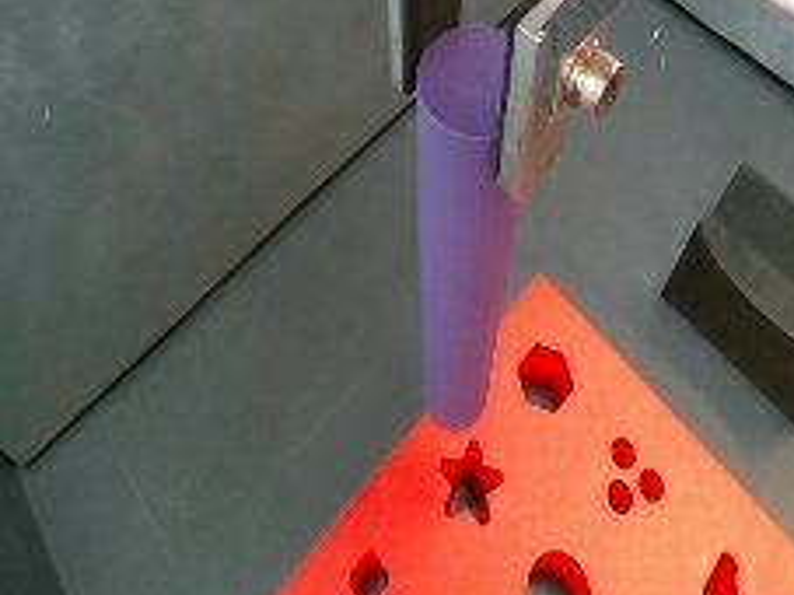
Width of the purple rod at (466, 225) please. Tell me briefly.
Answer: My estimate is 0.029 m.
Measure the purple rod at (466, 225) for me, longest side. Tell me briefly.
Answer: It's 0.153 m long.
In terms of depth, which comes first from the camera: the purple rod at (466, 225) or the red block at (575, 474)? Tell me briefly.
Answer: The purple rod.
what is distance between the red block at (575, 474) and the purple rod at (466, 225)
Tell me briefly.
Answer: That's roughly 0.204 m.
